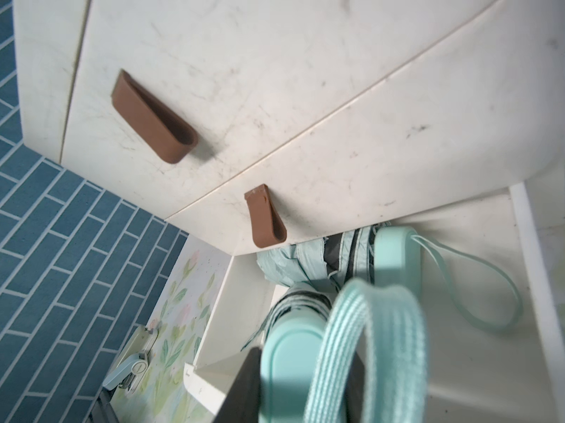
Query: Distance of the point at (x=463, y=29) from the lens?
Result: approximately 6.7cm
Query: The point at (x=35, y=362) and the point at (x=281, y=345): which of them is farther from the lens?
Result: the point at (x=35, y=362)
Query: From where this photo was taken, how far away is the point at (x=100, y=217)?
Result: approximately 61.9cm
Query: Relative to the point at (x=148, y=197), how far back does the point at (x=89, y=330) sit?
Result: approximately 37.4cm
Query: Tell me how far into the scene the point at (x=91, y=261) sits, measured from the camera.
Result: approximately 59.2cm
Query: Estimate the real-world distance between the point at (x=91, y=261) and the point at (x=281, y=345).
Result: approximately 69.2cm
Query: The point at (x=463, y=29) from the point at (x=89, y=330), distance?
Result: approximately 77.1cm
